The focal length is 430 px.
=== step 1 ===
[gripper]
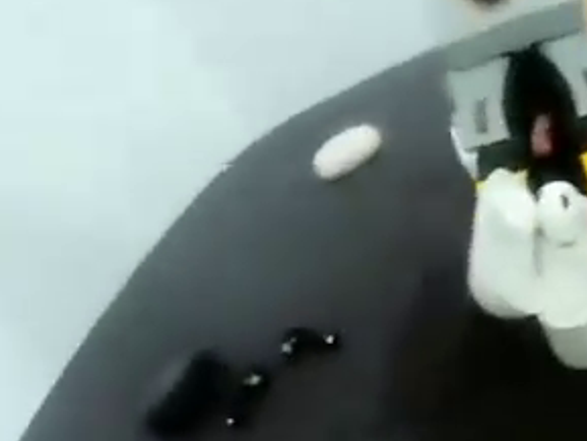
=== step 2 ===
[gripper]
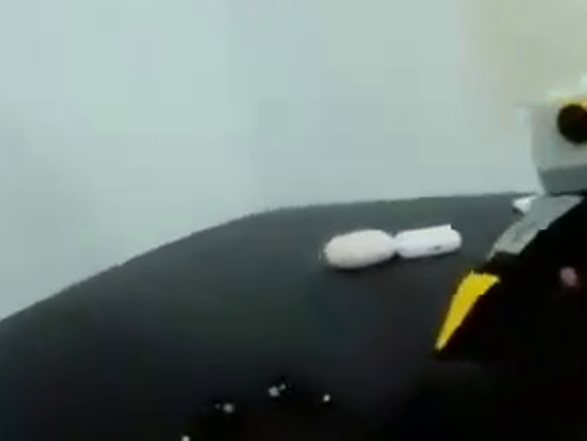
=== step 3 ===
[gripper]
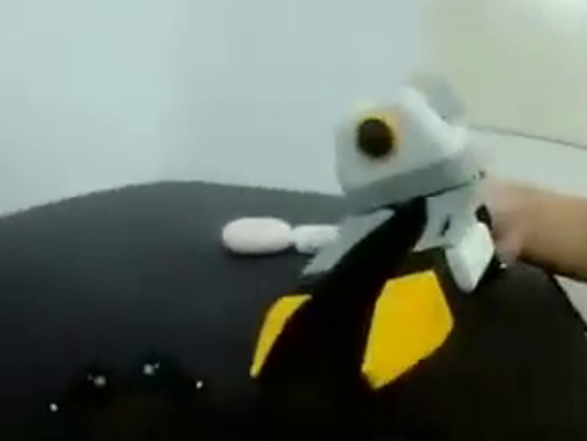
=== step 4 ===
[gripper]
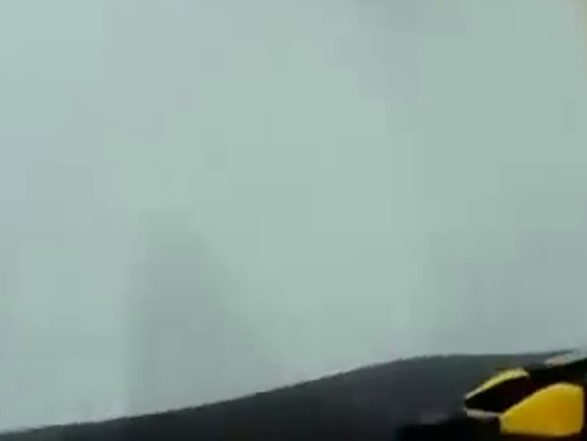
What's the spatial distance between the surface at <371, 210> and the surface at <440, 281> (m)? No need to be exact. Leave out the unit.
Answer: 0.22
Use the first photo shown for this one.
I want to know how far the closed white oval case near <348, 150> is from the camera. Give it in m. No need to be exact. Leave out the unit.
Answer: 0.37
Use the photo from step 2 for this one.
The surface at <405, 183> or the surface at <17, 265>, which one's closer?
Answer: surface at <17, 265>
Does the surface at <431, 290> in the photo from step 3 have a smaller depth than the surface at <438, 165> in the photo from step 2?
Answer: Yes
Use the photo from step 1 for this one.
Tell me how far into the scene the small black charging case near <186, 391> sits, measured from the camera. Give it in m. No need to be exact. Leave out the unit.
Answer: 0.22
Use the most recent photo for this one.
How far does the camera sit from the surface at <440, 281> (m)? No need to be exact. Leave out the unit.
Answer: 0.88
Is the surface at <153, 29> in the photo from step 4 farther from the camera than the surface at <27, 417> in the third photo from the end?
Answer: Yes
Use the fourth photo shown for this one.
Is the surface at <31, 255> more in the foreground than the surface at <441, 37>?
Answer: Yes
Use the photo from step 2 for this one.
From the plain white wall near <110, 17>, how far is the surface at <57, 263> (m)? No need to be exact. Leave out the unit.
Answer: 0.40
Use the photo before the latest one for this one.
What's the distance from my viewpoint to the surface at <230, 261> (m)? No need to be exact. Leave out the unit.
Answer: 0.35
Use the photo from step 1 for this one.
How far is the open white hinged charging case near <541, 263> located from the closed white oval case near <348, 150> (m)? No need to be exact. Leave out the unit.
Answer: 0.27
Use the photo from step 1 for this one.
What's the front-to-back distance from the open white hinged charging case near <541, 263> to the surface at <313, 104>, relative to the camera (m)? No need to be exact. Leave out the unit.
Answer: 0.72
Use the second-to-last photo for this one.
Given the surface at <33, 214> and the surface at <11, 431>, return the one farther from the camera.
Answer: surface at <33, 214>
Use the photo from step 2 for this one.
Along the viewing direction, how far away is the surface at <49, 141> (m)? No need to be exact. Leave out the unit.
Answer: 0.55
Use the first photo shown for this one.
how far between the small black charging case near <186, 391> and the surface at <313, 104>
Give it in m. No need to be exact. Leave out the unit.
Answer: 0.69
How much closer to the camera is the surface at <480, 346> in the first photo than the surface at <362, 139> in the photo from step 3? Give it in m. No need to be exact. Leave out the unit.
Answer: 0.10
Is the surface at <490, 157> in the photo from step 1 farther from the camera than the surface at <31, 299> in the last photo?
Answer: No
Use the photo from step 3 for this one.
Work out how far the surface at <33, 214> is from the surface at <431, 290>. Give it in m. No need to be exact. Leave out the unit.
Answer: 0.56
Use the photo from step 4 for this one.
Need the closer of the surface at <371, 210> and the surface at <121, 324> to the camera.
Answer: surface at <121, 324>
